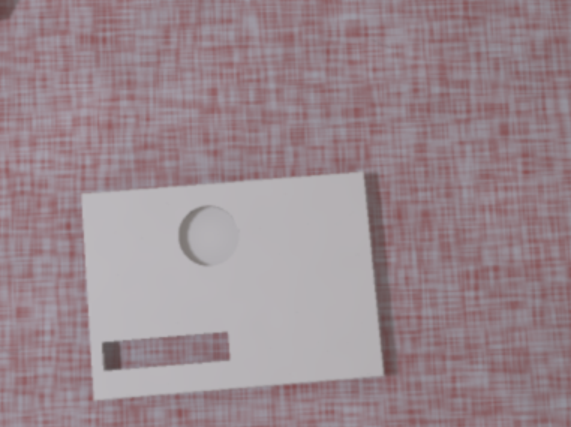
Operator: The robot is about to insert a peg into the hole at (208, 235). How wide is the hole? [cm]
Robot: 3.2
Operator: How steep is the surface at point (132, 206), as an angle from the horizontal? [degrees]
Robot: 0
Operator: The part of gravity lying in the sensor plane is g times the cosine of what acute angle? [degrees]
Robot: 82
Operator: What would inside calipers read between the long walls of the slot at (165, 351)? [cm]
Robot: 1.5
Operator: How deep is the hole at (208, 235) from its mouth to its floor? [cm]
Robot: 0.5
